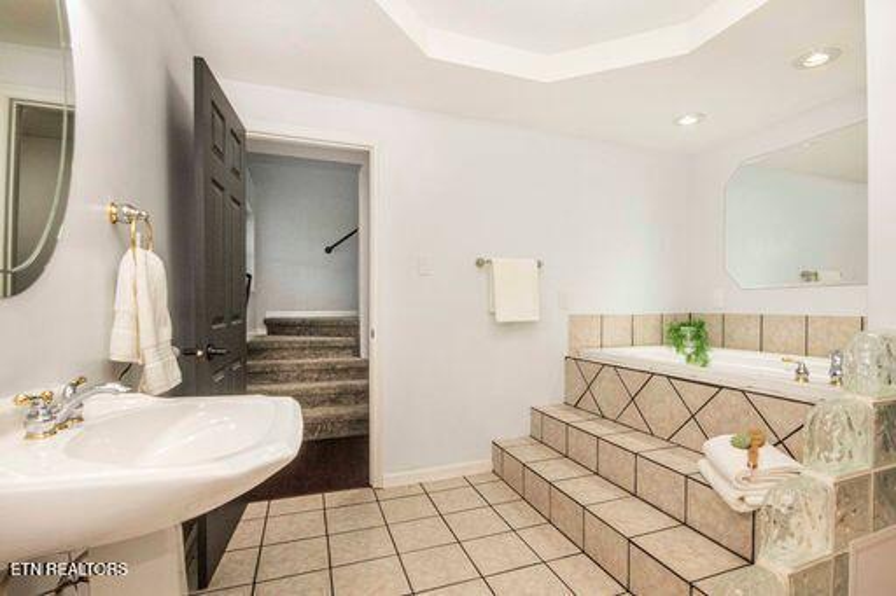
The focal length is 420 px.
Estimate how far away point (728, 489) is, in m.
1.33
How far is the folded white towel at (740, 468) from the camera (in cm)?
136.4
